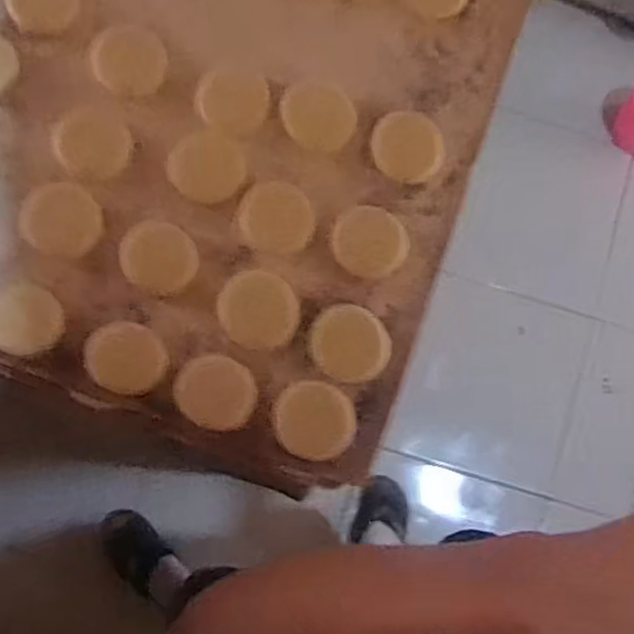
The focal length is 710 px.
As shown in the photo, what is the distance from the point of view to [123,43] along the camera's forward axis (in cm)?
56.6

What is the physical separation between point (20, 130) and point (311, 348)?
0.889 ft

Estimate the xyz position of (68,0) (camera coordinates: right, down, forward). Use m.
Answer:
(-0.191, -0.241, 0.571)

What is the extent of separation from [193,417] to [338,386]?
10.7 cm

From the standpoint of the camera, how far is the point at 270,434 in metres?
0.513

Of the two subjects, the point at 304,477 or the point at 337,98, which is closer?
the point at 304,477

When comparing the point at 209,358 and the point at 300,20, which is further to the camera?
the point at 300,20

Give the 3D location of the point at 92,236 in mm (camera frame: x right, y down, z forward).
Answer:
(-164, -58, 529)

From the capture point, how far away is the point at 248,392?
518 millimetres

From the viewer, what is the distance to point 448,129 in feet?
1.884

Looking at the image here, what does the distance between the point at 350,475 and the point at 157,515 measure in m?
0.924

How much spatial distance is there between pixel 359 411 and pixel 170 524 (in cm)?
93.6

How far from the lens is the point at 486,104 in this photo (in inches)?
22.89

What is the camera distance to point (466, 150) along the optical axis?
0.575 meters

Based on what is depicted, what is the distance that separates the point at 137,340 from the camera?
518 mm

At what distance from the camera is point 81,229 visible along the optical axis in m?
0.529

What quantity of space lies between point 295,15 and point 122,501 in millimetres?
1033

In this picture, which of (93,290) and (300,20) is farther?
(300,20)

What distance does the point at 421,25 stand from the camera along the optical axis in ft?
1.942

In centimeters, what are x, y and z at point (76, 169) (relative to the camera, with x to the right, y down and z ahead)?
(-17.8, -10.8, 54.1)

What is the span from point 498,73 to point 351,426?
1.015ft
